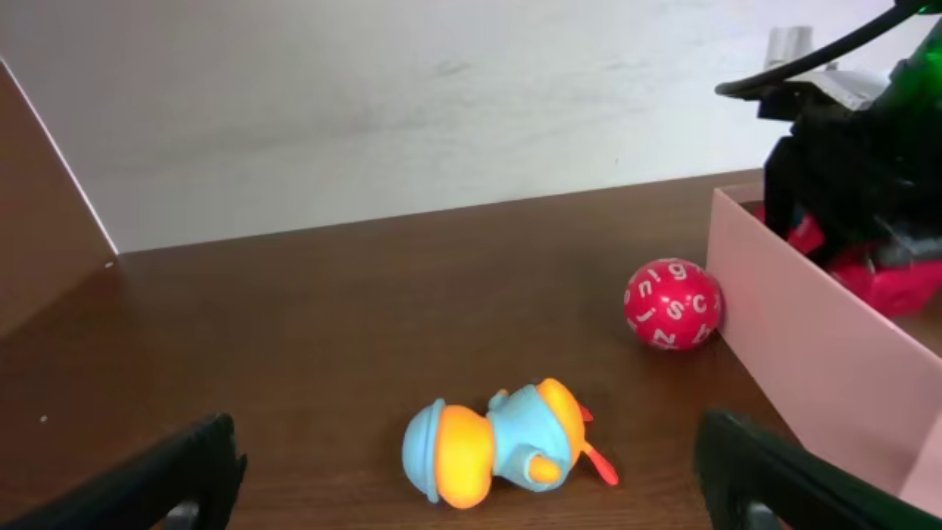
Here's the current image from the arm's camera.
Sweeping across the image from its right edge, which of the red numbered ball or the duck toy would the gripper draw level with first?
the red numbered ball
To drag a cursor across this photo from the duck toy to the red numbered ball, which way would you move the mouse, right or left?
right
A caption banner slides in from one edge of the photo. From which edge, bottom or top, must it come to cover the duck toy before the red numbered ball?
bottom
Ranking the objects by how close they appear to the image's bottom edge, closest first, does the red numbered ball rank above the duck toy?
no
